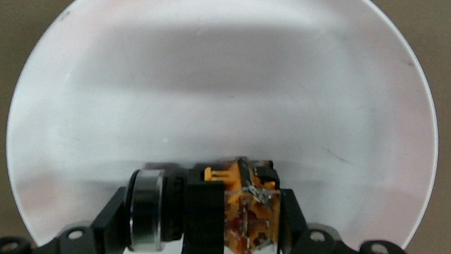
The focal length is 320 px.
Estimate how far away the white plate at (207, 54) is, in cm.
12.8
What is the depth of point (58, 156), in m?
0.148
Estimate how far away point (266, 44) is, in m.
0.141
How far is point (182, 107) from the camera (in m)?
0.148
